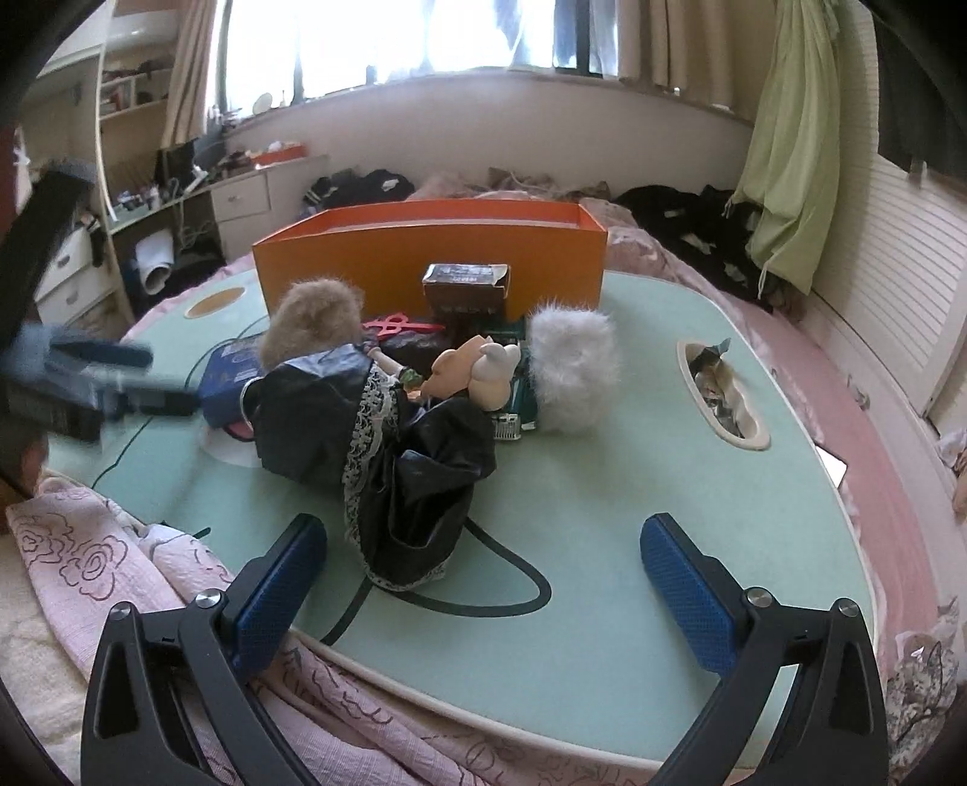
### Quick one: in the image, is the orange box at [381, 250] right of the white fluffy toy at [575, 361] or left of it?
Left.

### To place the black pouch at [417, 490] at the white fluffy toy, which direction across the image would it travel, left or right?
Right.

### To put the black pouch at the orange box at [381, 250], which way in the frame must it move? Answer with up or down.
Up.

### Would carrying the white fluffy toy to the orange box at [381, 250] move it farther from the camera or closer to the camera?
Farther.

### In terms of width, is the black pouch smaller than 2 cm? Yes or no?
No.

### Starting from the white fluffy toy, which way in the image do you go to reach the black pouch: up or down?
Down.

